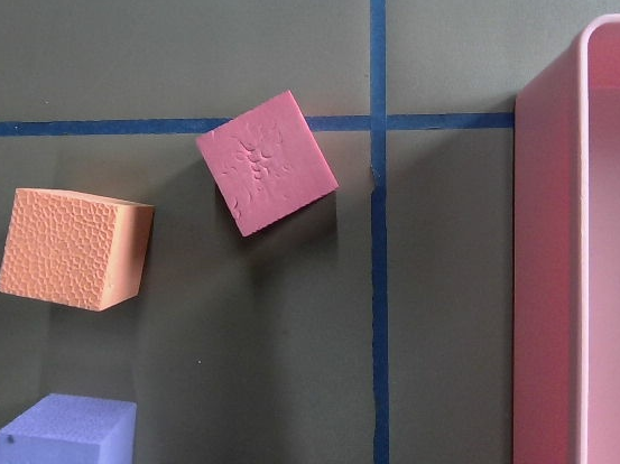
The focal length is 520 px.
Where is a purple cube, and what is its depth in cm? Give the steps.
Position in the image: (68, 432)
Edges: (1, 428), (135, 428)
Size in pixels = 135 - 1 = 134 px
Actual size ~ 7.9 cm
Distance = focal length * actual size / size in pixels = 520 * 7.9 / 134 = 30.7 cm
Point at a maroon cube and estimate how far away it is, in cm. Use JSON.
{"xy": [267, 161], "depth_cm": 28.7}
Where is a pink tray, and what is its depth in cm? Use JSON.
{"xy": [561, 263], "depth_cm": 25.8}
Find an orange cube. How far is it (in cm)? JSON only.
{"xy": [73, 246], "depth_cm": 28.9}
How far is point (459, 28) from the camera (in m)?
0.341
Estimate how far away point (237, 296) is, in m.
0.345
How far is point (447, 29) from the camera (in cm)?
34.1
